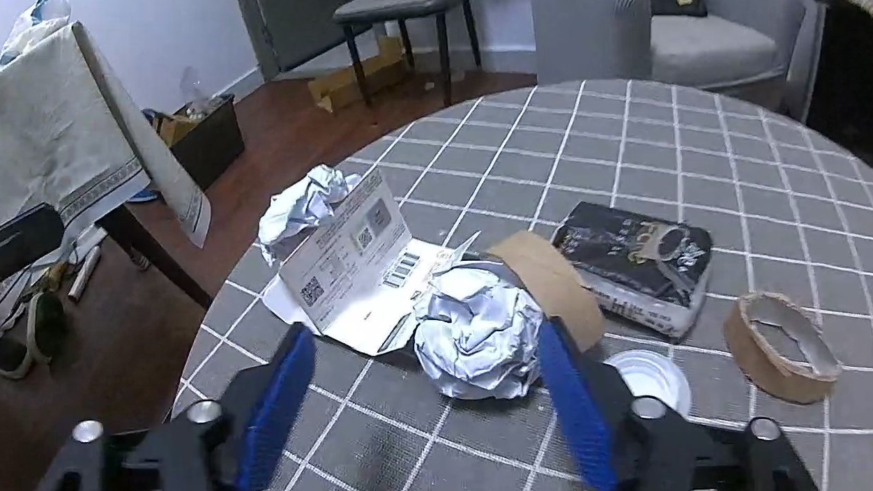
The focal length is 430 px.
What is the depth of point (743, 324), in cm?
13.2
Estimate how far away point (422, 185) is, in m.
0.28
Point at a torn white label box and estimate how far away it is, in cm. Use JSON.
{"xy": [356, 280], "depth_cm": 20.1}
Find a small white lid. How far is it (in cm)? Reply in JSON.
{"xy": [649, 381], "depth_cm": 13.1}
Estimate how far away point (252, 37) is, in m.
2.13
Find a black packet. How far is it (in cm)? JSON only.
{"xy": [636, 272], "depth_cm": 16.2}
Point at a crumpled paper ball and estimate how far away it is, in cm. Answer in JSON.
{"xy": [477, 340], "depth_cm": 14.0}
